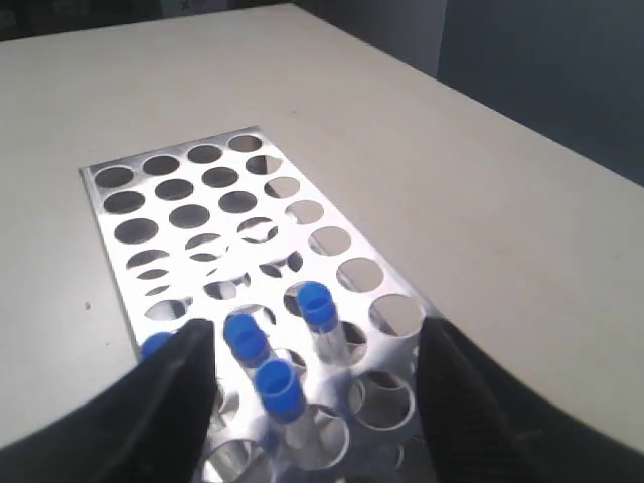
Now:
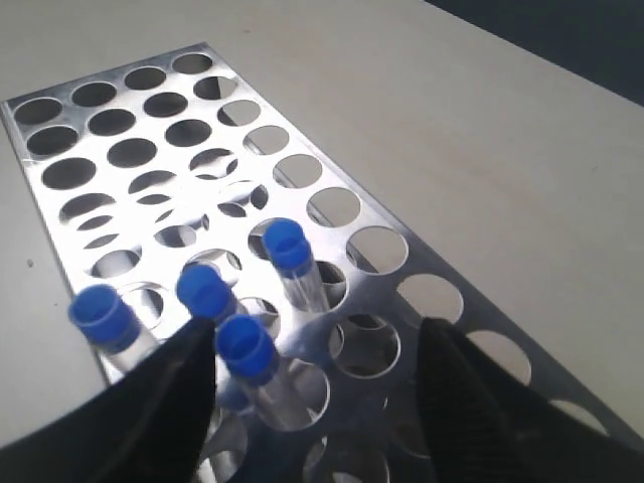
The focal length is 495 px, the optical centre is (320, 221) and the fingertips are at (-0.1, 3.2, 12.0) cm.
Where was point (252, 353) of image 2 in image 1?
[283, 392]
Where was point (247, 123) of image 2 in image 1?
[288, 196]
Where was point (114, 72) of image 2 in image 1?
[179, 148]
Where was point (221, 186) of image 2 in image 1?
[263, 249]
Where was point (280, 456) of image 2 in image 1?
out of view
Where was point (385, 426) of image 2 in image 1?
[400, 476]
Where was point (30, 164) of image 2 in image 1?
[105, 221]
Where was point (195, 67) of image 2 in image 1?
[247, 147]
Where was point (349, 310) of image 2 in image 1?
[369, 367]
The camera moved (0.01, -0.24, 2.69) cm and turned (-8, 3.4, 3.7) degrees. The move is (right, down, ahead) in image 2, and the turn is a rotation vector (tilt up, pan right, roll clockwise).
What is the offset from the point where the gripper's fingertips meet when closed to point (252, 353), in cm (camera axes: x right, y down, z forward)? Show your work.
Match in image 1: (283, 392)
Lens distortion: small
With the camera's turn undone = (283, 392) rotated by (8, -3.4, -3.7) degrees = (264, 321)
Shift in y = 321 - 353 = -32 px
Pixels from centre = 321 - 221 = 100 px
Depth = (focal length * move down - pixels from centre * move ahead) / shift = (495 * (-0.24) - 100 * 2.69) / (-32) = (-118.8 - 269) / (-32) = -387.8 / (-32) = 12.1 cm
Right of the camera = (x - centre x) * depth / focal length = (252 - 320) * 12.1 / 495 = -1.7 cm
Down from the camera = (y - centre y) * depth / focal length = (353 - 221) * 12.1 / 495 = 3.2 cm
From the fingertips = (right, down, depth) - fingertips = (-1.7, 3.2, 12.1) - (-0.1, 3.2, 12.0) = (-1.6, 0.0, 0.1) cm
If I closed now, would that point be between the fingertips? yes
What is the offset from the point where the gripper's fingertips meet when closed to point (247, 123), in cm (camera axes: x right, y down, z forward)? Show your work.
Match in image 1: (288, 196)
Lens distortion: small
With the camera's turn undone = (288, 196) rotated by (8, -3.4, -3.7) degrees = (254, 129)
Shift in x = 254 - 247 = 7 px, too small to triangulate
Depth: about 24.7 cm
Right of the camera = (x - centre x) * depth / focal length = (247 - 320) * 24.7 / 495 = -3.6 cm
Down from the camera = (y - centre y) * depth / focal length = (123 - 221) * 24.7 / 495 = -4.9 cm
From the fingertips = (right, down, depth) - fingertips = (-3.6, -4.9, 24.7) - (-0.1, 3.2, 12.0) = (-3.5, -8.1, 12.7) cm
If I closed now, would that point be between the fingertips? no
